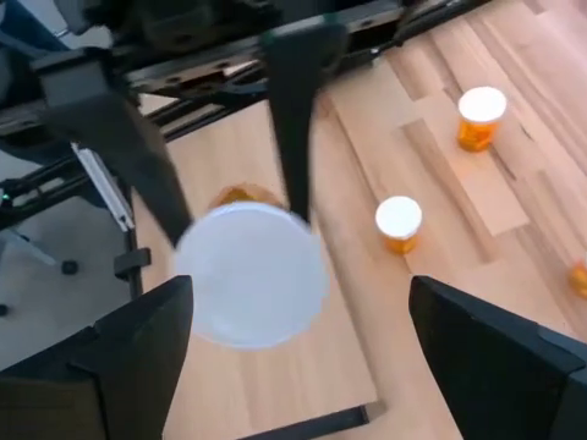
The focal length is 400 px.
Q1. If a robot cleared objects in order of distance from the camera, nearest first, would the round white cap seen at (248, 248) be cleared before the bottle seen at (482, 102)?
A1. yes

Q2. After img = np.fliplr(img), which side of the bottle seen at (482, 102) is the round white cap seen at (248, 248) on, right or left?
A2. right

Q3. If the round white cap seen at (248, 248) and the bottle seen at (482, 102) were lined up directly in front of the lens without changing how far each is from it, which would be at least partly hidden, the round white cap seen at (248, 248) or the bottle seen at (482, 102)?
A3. the bottle

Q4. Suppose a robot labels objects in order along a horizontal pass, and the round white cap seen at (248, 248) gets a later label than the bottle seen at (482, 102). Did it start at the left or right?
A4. right

